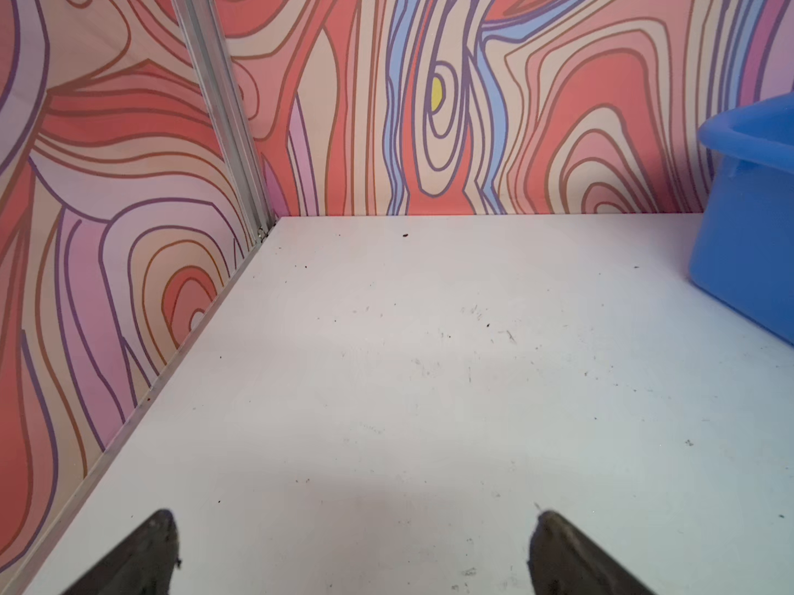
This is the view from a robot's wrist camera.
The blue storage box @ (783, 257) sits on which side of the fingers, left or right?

Right

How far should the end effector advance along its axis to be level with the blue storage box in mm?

189 millimetres

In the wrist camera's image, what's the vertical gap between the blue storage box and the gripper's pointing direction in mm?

Up by 10 millimetres

